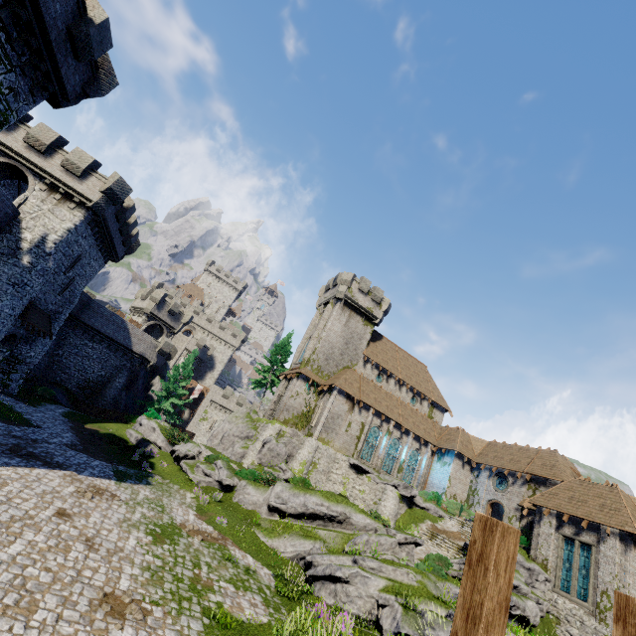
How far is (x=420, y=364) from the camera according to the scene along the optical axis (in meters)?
46.9

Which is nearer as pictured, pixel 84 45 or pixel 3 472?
pixel 3 472

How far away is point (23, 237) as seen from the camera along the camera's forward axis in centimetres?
2116

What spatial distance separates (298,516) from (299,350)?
890 inches

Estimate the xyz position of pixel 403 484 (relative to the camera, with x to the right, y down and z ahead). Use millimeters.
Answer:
(7725, 14959, 28578)

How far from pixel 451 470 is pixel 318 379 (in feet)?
56.8

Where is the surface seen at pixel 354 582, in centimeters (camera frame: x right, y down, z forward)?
(158, 1156, 1388)

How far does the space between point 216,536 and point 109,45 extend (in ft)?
76.0

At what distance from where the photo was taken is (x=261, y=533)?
715 inches

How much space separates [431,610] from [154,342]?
1550 inches

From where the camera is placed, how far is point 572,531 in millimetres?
23203

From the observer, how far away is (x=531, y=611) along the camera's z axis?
1883 centimetres

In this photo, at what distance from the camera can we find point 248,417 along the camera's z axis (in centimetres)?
3941

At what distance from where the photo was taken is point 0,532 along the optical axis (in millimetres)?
8141

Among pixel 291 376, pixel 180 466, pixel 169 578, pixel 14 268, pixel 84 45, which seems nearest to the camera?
pixel 169 578

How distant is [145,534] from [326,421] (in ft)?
71.5

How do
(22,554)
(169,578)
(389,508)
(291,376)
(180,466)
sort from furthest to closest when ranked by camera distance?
(291,376) > (389,508) > (180,466) > (169,578) > (22,554)

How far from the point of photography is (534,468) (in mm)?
30391

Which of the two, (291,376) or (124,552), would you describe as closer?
(124,552)

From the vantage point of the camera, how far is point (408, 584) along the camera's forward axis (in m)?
14.0

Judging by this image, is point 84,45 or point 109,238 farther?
point 109,238

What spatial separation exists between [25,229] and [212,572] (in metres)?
24.0

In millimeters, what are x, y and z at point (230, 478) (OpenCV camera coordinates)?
(-6084, 11103, 22000)
